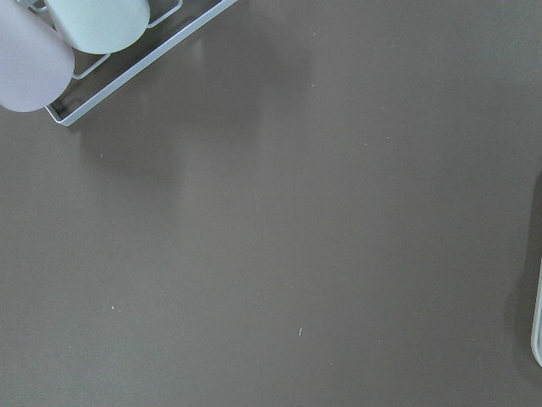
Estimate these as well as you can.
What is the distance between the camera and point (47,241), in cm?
Close to 39.4 centimetres.
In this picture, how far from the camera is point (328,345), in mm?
Point (328,345) sits about 379 millimetres away.
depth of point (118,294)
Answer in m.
It's about 0.389 metres away.
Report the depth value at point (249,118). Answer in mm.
Estimated at 391 millimetres.
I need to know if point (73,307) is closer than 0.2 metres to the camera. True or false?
False.
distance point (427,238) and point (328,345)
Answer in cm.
Estimated: 14.0 centimetres.
